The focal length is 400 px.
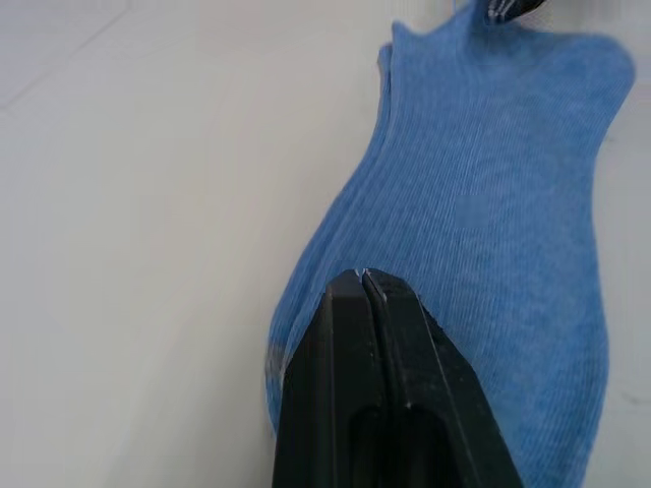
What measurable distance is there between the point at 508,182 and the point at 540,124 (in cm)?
3.5

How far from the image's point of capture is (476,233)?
122 mm

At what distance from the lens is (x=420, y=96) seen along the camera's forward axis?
0.167m

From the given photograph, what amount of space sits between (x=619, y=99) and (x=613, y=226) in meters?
0.065

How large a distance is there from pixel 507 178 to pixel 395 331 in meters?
0.091

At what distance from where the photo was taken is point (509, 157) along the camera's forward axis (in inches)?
5.54

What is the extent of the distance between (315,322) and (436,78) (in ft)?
0.455

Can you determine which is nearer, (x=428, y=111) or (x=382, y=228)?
(x=382, y=228)

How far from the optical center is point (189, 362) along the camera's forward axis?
0.393 feet

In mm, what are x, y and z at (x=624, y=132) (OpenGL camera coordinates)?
(118, 42, -157)

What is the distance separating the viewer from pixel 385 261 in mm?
118

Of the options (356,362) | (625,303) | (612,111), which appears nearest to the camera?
(356,362)

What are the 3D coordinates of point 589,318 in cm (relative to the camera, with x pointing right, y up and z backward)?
(7.0, -2.1, -10.5)

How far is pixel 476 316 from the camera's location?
10.7 centimetres

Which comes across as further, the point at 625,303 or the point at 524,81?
the point at 524,81

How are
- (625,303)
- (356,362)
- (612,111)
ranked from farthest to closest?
(612,111) > (625,303) > (356,362)

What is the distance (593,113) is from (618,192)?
35 millimetres

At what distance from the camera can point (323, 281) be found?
0.377ft

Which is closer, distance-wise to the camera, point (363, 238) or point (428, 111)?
point (363, 238)

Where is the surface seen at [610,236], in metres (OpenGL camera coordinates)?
(0.091, 0.001, -0.127)

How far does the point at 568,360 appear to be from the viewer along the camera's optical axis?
99 mm

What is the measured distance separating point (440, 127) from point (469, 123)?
1.1 cm

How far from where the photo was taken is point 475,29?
190 millimetres
